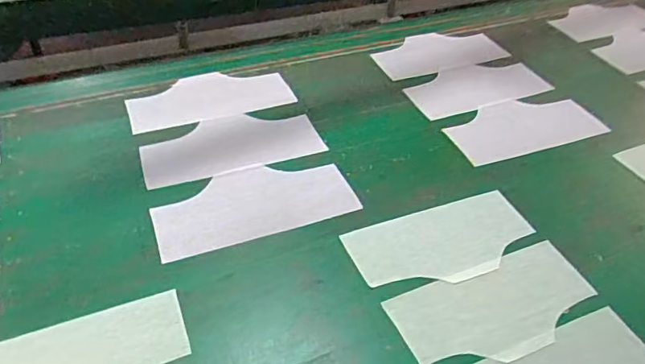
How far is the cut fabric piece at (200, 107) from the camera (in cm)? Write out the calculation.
Edges: (128, 113), (286, 83)
True size ≈ 31.6 cm
Apparent size = √((286 - 128)² + (113 - 83)²) = 161 px
Focal length ≈ 520 px
Depth = focal length × true size / apparent size = 520 × 31.6 / 161 = 102.1 cm
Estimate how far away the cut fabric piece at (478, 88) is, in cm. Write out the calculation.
Edges: (412, 103), (535, 73)
True size ≈ 26.5 cm
Apparent size = √((535 - 412)² + (103 - 73)²) = 127 px
Depth = focal length × true size / apparent size = 520 × 26.5 / 127 = 108.5 cm
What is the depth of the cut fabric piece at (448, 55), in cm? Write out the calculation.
Edges: (375, 64), (493, 40)
True size ≈ 27.4 cm
Apparent size = √((493 - 375)² + (64 - 40)²) = 120 px
Depth = focal length × true size / apparent size = 520 × 27.4 / 120 = 118.7 cm
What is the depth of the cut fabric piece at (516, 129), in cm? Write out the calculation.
Edges: (442, 130), (610, 130)
True size ≈ 31.9 cm
Apparent size = 610 - 442 = 168 px
Depth = focal length × true size / apparent size = 520 × 31.9 / 168 = 98.7 cm
